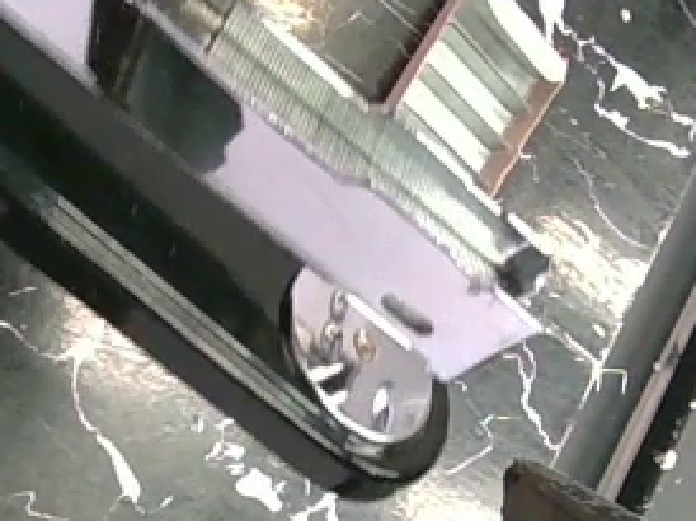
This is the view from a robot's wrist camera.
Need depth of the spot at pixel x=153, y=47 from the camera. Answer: 12.8 cm.
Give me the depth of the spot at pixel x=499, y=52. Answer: 28.3 cm.
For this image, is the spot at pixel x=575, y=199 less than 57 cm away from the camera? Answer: Yes.
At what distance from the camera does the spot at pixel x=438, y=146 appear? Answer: 27.3 cm.
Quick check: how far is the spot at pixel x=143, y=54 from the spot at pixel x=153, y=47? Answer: 0.2 cm.
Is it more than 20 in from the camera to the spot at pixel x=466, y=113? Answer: No.
